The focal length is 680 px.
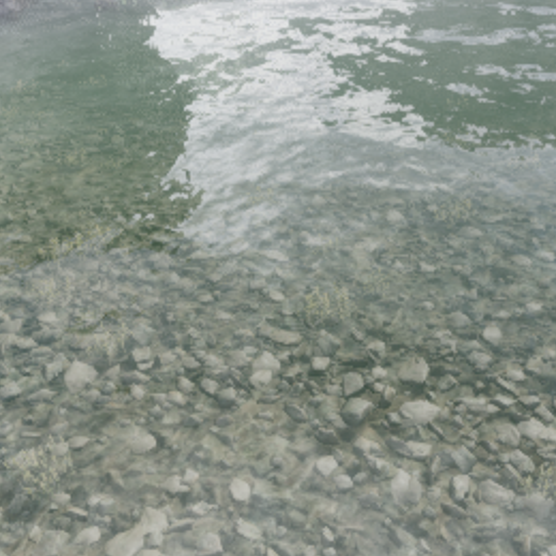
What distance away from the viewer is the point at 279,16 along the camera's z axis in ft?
46.2

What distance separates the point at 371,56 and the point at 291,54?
4.68 ft

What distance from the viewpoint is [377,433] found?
4506 millimetres

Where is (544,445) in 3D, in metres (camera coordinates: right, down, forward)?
(1.63, 1.00, 4.26)

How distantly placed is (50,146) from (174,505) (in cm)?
608

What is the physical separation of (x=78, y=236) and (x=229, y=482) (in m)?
3.35

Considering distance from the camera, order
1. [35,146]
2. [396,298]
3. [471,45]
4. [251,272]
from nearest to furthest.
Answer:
[396,298]
[251,272]
[35,146]
[471,45]

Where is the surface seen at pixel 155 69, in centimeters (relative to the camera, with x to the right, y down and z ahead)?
(-211, -363, 1152)

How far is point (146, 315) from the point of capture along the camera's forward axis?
5.76 metres

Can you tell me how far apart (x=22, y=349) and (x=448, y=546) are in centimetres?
345

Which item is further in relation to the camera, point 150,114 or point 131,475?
point 150,114

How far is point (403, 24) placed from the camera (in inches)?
499

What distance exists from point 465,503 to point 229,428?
155cm

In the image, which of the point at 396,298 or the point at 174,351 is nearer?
the point at 174,351

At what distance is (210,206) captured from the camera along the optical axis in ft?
23.7

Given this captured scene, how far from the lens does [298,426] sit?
4.61 meters

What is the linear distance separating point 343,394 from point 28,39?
39.0ft

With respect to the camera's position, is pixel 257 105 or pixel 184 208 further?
pixel 257 105

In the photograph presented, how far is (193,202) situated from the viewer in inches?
290

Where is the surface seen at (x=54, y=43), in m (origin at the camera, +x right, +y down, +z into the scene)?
(-4.43, -4.70, 13.32)

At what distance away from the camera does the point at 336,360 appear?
5.11 metres

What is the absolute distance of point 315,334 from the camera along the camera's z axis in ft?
17.2

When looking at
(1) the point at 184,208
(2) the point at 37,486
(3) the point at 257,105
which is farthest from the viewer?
(3) the point at 257,105
